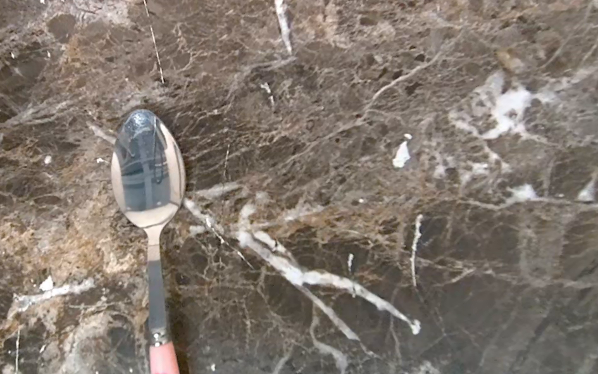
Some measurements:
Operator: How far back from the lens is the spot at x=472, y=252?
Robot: Depth: 7.8 inches.
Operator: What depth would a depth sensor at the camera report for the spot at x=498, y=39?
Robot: The depth is 8.4 inches.
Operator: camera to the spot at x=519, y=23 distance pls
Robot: Looks like 8.4 inches.
